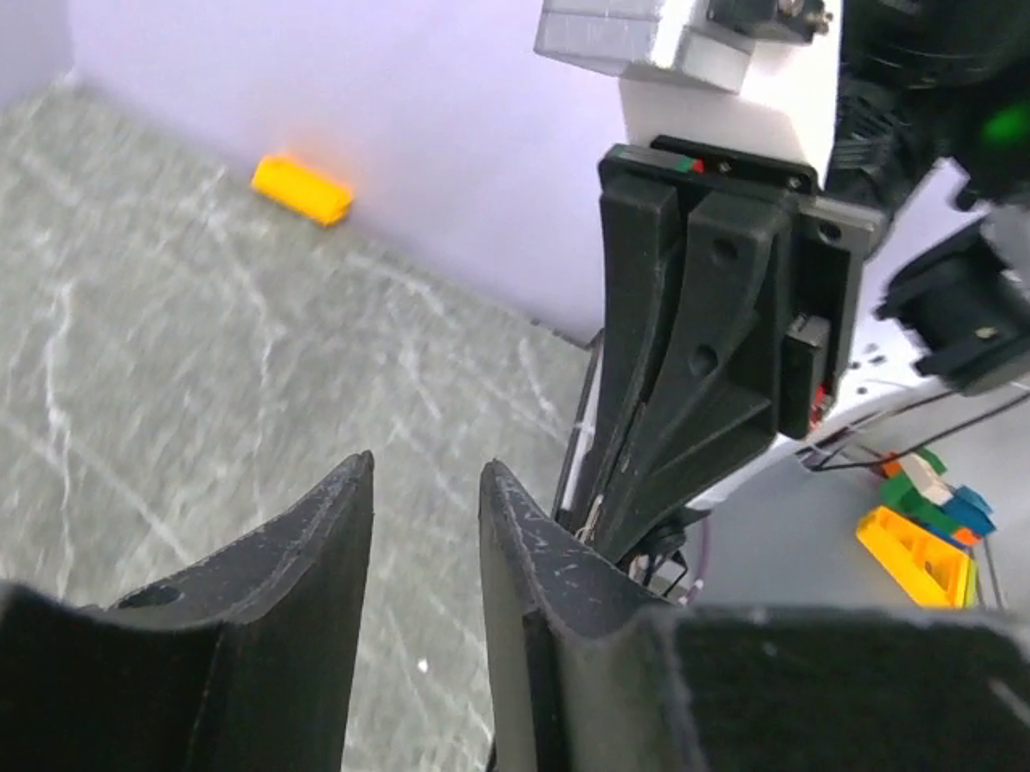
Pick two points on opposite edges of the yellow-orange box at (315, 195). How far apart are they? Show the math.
Physical size ≈ 11.2 cm
Edges: (257, 167), (348, 212)
Apparent size = sqrt((348 - 257)^2 + (212 - 167)^2) = 102 px
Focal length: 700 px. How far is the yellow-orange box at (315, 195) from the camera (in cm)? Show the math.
Distance from the camera = focal length * physical size / apparent size = 700 * 11.2 / 102 = 76.9 cm
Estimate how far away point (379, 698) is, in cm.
53.6
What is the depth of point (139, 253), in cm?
69.5
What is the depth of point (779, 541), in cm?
77.1
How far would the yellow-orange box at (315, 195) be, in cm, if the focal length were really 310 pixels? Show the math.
Distance from the camera = focal length * physical size / apparent size = 310 * 11.2 / 102 = 34.0 cm
